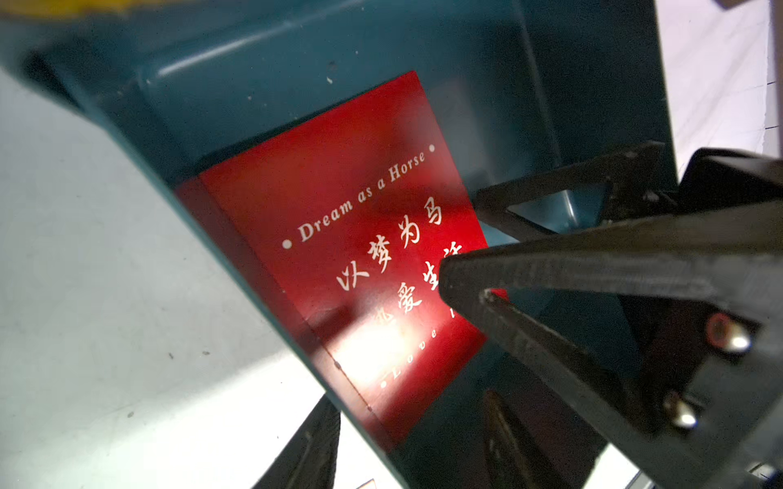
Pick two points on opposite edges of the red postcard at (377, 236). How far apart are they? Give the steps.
Actual span ≈ 13.7 cm
Edge pixels: (292, 129), (472, 355)
Span in pixels = √((472 - 292)² + (355 - 129)²) = 289 px
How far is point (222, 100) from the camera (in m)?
0.093
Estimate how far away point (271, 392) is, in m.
0.115
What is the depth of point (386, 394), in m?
0.130
